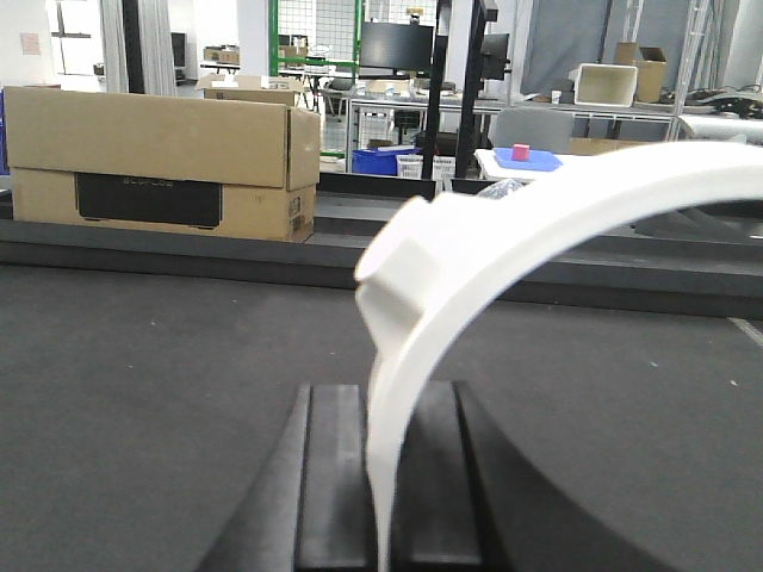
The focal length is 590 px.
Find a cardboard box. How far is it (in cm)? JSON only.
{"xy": [242, 157], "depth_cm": 93.8}
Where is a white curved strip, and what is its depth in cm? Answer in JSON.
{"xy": [454, 250], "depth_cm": 8.4}
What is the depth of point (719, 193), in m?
0.081
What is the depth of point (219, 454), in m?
0.599
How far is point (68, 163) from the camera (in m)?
0.950
